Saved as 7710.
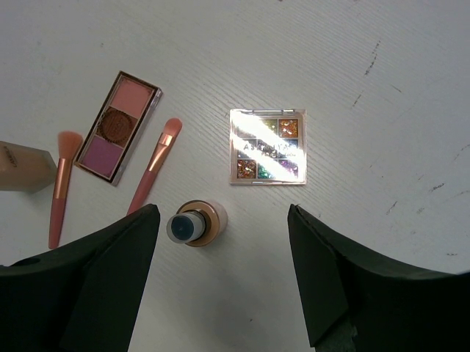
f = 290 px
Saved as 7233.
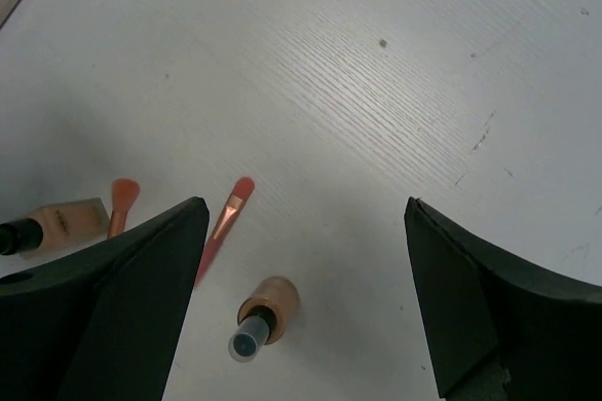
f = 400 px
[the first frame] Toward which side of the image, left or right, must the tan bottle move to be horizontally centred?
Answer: right
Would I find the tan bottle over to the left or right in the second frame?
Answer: left
